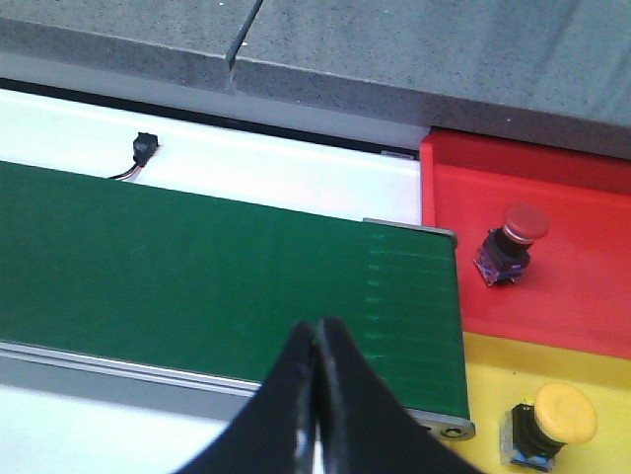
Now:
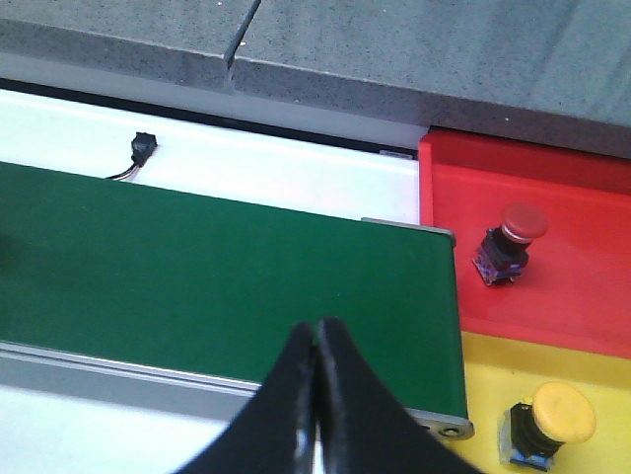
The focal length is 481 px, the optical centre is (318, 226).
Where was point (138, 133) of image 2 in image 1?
[140, 133]
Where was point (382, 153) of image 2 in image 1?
[383, 153]
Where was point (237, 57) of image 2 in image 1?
[238, 58]
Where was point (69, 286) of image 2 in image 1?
[71, 286]
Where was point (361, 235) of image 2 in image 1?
[362, 235]
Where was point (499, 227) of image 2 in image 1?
[500, 228]
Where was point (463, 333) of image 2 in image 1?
[465, 333]
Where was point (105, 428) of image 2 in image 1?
[107, 427]
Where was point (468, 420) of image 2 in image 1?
[470, 420]
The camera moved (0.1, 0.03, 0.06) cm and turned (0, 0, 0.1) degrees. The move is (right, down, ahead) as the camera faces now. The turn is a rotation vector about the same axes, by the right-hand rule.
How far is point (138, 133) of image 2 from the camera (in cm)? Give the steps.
In image 1: (140, 133)
Lens distortion: small
Without the rotation = (140, 133) rotated by (0, 0, -0.1) degrees = (140, 133)
Parallax in x = 140 - 138 = 2 px, too small to triangulate
Estimated depth: about 51.1 cm
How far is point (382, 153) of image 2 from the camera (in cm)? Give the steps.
In image 1: (383, 153)
Lens distortion: small
Without the rotation = (383, 153) rotated by (0, 0, -0.1) degrees = (383, 153)
Parallax in x = 383 - 382 = 1 px, too small to triangulate
Estimated depth: about 55.0 cm
